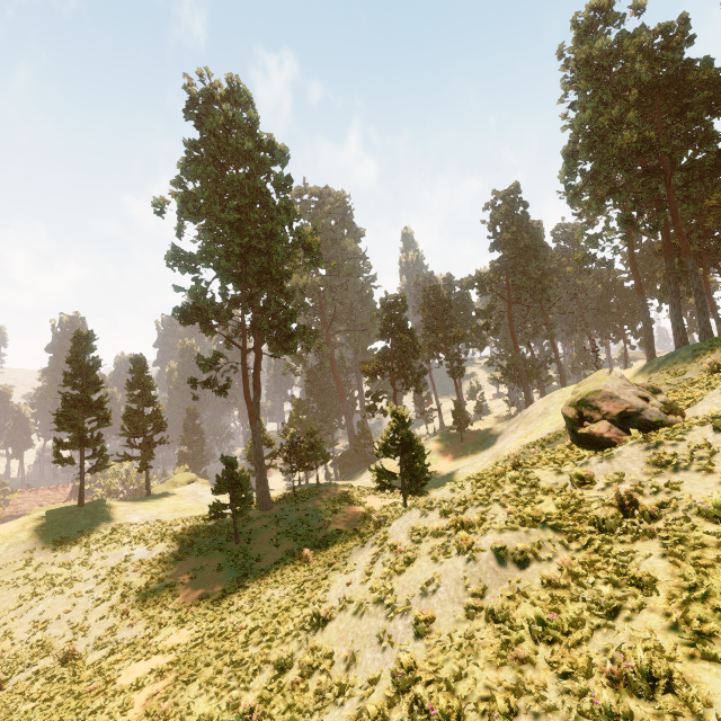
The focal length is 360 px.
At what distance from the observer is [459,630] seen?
837cm

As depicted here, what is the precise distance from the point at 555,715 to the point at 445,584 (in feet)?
13.6

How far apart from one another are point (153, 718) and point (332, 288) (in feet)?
238

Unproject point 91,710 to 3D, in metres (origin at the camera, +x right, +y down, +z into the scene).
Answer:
(-8.98, 11.69, 12.05)

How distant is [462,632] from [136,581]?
23202 mm

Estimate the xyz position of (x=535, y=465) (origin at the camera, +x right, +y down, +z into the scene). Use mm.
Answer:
(6344, 3814, 13055)

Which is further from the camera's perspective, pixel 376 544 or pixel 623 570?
pixel 376 544

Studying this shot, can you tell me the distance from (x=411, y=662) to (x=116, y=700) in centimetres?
1145

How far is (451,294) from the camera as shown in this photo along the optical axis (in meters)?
72.2

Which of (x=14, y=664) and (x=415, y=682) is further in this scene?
(x=14, y=664)

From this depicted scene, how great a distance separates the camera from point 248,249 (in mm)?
32375

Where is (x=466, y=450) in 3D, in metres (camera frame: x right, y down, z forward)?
(14.74, 12.40, 49.91)

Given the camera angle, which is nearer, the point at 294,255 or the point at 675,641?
the point at 675,641

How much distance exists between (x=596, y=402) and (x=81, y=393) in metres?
38.8

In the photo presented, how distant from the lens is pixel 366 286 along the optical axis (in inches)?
3056

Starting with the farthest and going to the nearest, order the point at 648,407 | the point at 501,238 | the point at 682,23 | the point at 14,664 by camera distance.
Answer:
1. the point at 501,238
2. the point at 682,23
3. the point at 14,664
4. the point at 648,407

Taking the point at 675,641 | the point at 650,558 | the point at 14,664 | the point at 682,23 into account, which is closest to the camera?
the point at 675,641

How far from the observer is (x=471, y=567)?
963 cm

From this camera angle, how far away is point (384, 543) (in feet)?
47.0

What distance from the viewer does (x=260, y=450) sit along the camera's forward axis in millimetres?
32219

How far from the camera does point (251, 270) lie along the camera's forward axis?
33062mm

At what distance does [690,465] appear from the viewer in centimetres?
962

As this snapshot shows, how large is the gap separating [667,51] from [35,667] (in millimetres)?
65345
